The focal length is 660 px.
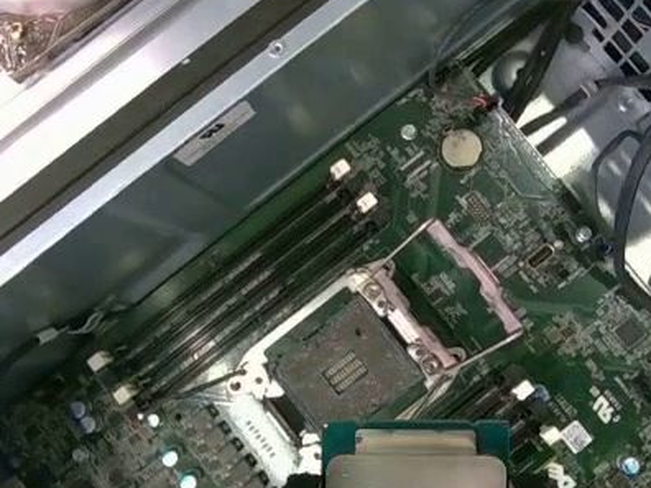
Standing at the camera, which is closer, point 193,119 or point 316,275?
point 193,119

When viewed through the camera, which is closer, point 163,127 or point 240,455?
point 163,127

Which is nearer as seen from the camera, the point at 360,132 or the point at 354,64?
the point at 354,64

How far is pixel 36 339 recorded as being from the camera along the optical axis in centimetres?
28.8

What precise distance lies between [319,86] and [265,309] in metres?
0.125

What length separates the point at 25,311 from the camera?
0.254m

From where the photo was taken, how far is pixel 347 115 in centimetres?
30.4

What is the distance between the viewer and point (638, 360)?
307 millimetres

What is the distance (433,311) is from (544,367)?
6.1 centimetres

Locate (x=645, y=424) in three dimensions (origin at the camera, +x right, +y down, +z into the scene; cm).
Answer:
(15.6, 8.8, 30.4)

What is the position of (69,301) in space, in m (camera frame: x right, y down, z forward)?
(-0.106, 0.024, 0.279)

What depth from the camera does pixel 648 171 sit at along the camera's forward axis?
0.328 meters

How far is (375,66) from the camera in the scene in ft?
0.868

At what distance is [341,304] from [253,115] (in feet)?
0.396

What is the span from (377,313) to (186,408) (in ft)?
0.345

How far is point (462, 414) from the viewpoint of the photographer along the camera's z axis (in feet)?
1.017

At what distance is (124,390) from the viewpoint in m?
0.311
